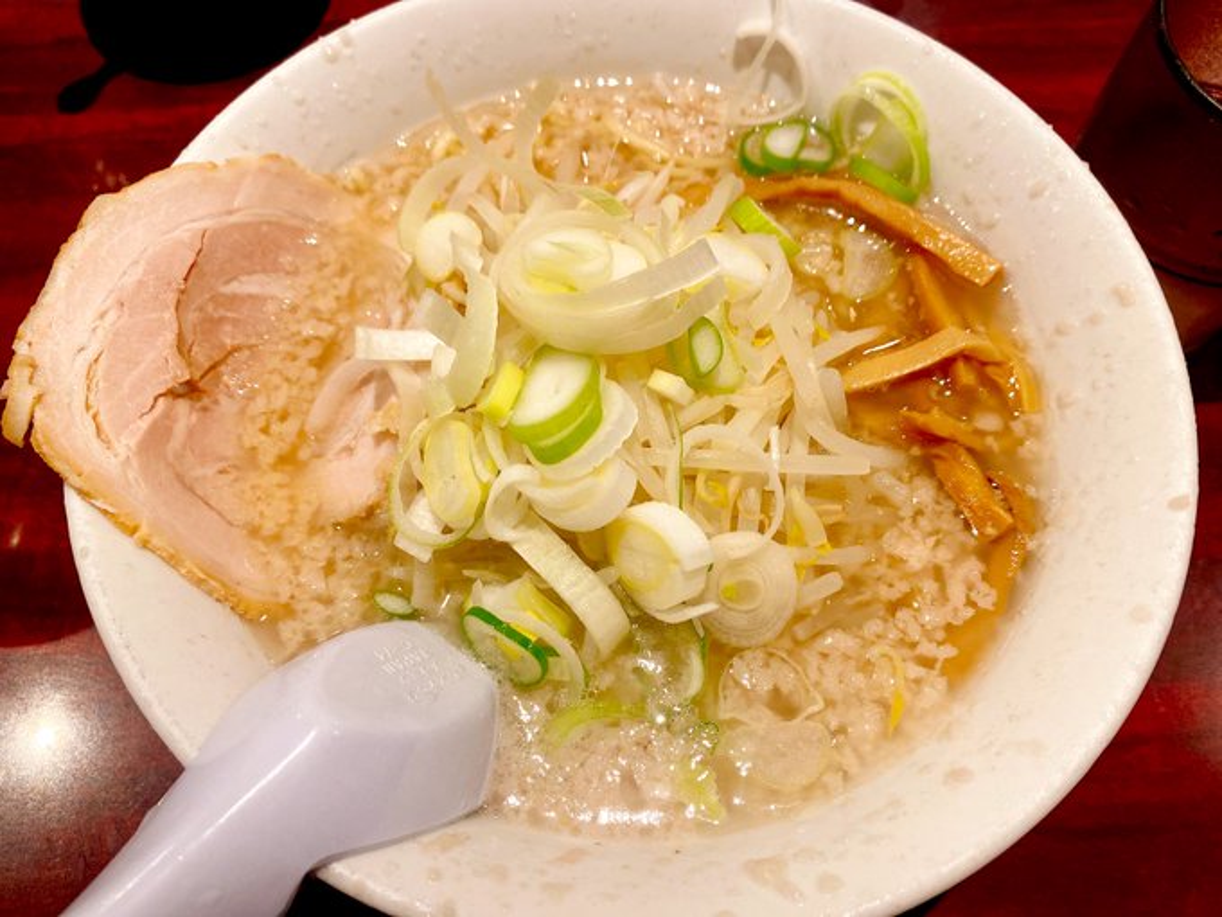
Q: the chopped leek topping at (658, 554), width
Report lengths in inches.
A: ~0.8 in
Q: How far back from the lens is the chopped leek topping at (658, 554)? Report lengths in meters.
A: ~0.247 m
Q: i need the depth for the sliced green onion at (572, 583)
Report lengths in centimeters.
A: ~25.2 cm
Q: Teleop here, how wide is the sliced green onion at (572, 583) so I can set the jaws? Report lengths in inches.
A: ~0.3 in
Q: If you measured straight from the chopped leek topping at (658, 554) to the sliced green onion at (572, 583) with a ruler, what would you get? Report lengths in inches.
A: ~0.7 in
